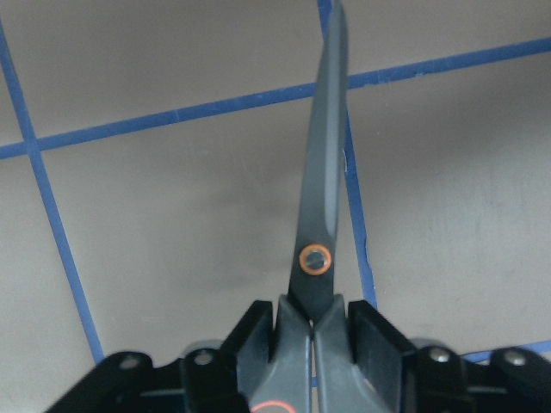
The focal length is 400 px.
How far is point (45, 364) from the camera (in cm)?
34.8
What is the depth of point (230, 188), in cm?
31.3
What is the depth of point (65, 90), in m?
0.304
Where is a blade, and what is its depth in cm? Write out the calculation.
Position in the image: (311, 292)
Edge pixels: (306, 160), (341, 162)
Size in pixels = √((341 − 306)² + (162 − 160)²) = 35 px
True size ≈ 1.2 cm
Depth = focal length × true size / size in pixels = 400 × 1.2 / 35 = 13.7 cm
